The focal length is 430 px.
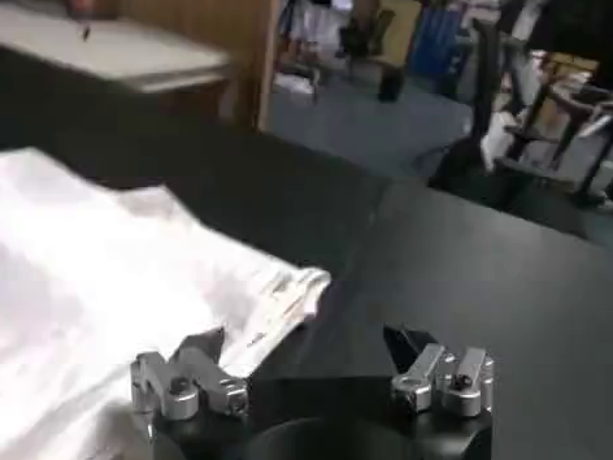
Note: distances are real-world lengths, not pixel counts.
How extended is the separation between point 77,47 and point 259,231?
0.76m

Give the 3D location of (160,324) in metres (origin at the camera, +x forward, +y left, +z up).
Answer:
(0.214, 0.075, -0.048)

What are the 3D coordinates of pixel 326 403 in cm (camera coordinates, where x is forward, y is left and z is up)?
(13.1, -0.6, -5.4)

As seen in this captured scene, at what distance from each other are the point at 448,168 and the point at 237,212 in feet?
4.34

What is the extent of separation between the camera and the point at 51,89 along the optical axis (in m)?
0.56

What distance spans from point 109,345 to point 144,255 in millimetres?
76

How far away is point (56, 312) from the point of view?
0.20 meters

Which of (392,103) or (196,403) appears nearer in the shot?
(196,403)

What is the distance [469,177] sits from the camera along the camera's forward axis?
57.31 inches

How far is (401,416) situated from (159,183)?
1.077 feet

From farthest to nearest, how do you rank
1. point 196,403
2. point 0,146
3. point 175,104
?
point 175,104 > point 0,146 > point 196,403

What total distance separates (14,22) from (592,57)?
2.11 m

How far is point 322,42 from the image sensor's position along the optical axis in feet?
21.17

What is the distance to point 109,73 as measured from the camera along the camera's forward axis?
744 mm

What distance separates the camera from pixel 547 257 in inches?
16.75

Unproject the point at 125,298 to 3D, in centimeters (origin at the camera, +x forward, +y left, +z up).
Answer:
(22.2, 9.7, -3.7)

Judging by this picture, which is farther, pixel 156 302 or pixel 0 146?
pixel 0 146

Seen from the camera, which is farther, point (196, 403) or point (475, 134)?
point (475, 134)

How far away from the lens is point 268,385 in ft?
0.46

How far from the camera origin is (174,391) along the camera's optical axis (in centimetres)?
12.5

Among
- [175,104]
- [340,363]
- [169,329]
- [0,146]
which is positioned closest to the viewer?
[169,329]

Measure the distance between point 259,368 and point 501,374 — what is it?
0.15 m

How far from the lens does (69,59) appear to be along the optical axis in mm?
759
